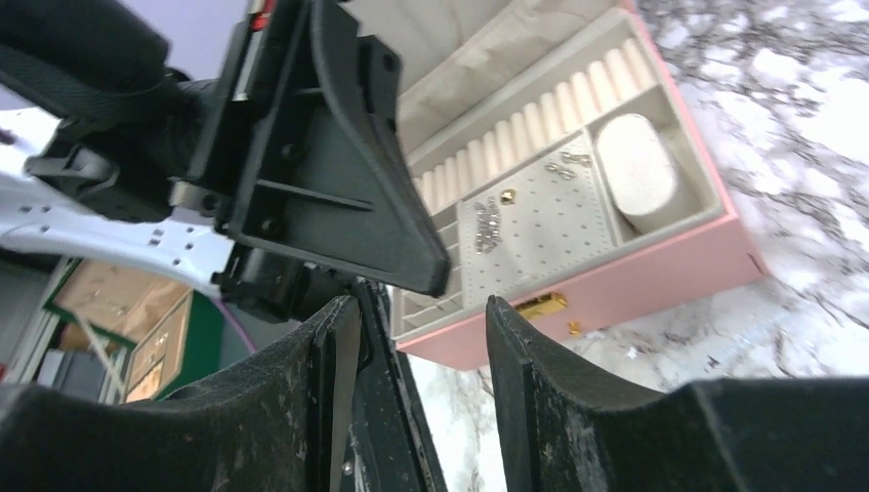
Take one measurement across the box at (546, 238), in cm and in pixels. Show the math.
Actual size ≈ 20.0 cm
Endpoints: (479, 101), (592, 329)
Size in the image = √((592 − 479)² + (329 − 101)²) = 254 px
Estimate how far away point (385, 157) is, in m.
0.160
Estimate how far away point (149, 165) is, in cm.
24.3
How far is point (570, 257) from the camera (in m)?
0.253
